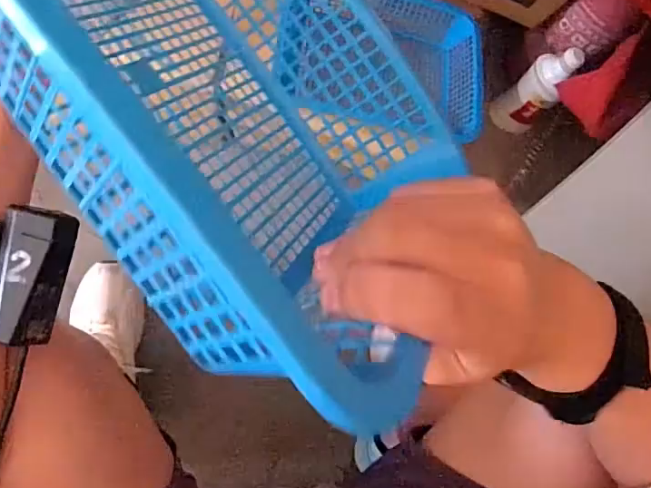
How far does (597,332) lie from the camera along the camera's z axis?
253 millimetres

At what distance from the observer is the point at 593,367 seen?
256 millimetres

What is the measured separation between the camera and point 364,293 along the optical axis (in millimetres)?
174

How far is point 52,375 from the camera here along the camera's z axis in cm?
29.3

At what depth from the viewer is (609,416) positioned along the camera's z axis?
0.32m

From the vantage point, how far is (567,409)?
0.27 meters

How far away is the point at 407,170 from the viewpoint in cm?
30.8

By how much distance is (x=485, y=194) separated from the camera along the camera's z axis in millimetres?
214

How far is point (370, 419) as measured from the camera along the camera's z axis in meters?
0.14
